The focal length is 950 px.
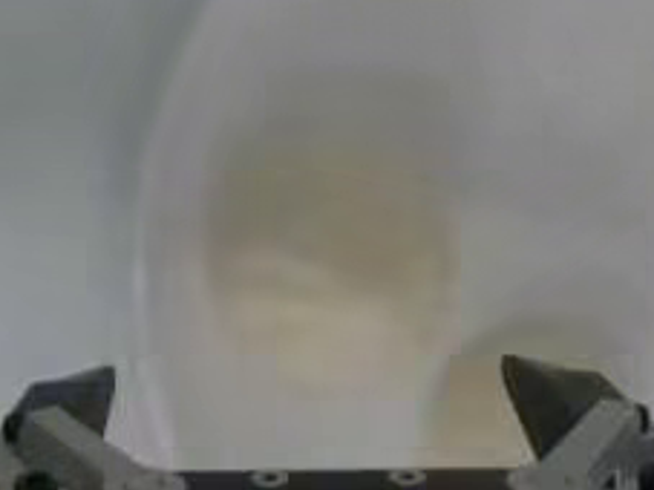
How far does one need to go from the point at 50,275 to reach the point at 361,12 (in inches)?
5.13

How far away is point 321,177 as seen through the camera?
12.17 inches

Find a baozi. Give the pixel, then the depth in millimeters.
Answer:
[324,240], 314 millimeters

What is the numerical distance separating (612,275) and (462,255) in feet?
0.187

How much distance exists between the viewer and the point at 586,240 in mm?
338

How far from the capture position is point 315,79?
0.983ft

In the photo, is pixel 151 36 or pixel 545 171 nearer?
pixel 151 36

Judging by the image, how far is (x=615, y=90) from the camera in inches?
12.96

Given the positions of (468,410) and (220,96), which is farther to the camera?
(468,410)

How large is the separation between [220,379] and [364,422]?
0.182 ft

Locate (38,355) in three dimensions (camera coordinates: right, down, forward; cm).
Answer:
(-9.4, 3.6, 30.7)

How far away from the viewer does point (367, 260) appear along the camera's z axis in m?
0.319

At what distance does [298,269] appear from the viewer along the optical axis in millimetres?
313

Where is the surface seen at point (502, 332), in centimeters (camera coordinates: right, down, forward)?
(6.0, 3.0, 33.7)

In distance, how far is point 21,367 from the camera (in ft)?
1.006

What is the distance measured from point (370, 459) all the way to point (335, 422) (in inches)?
0.77

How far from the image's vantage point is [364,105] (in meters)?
0.308
